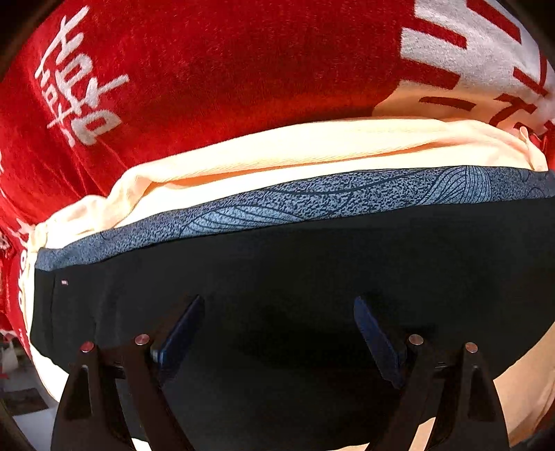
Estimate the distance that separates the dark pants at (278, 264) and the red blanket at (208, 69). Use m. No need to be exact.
0.14 m
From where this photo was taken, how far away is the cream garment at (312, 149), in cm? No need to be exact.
16 cm
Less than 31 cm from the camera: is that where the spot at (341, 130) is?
yes
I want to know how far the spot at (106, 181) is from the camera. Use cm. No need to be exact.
19 cm
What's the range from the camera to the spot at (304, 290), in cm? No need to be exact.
14 cm
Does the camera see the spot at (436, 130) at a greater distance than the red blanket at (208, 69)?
yes
